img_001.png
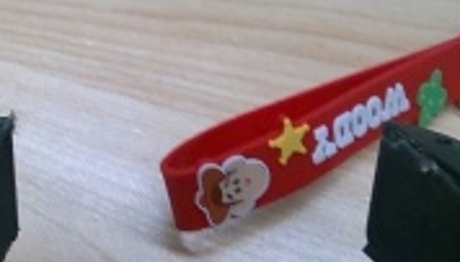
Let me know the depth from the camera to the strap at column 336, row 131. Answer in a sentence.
The depth is 0.136 m.
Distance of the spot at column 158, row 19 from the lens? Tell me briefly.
Depth: 0.174 m.
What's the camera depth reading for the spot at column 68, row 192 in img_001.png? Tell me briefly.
Maybe 0.137 m.
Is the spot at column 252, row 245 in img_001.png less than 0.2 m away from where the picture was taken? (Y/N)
Y.
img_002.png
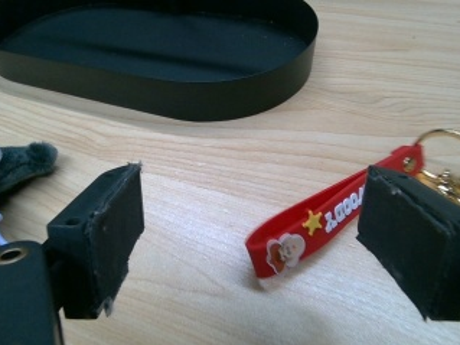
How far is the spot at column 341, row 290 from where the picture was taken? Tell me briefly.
About 0.129 m.
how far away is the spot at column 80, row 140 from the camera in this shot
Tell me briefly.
Roughly 0.199 m from the viewpoint.
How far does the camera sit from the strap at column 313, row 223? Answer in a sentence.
It's roughly 0.129 m from the lens.
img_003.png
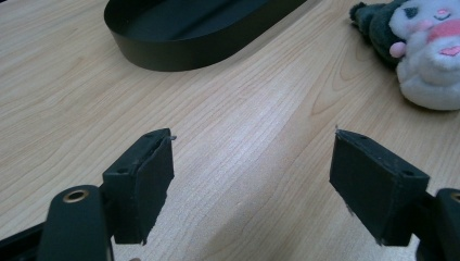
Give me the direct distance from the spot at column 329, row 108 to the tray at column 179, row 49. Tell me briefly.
Roughly 0.128 m in a straight line.
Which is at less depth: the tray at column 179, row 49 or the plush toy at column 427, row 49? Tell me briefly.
Closer: the plush toy
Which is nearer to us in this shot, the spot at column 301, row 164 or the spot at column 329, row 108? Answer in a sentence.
The spot at column 301, row 164 is nearer the lens.
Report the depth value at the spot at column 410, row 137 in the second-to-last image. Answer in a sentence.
It's about 0.186 m away.
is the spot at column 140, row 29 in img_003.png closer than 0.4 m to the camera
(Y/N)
Y.
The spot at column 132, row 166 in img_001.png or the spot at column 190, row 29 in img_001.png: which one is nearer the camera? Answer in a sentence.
It's the spot at column 132, row 166 in img_001.png.
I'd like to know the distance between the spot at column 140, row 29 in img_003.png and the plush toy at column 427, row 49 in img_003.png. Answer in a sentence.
The distance is about 0.253 m.
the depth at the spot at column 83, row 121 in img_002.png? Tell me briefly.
0.211 m from the camera.
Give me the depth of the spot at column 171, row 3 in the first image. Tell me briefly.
0.178 m or so.
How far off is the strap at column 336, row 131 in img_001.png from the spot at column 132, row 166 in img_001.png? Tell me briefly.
0.051 m or so.
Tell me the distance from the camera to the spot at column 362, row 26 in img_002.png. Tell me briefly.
0.280 m.
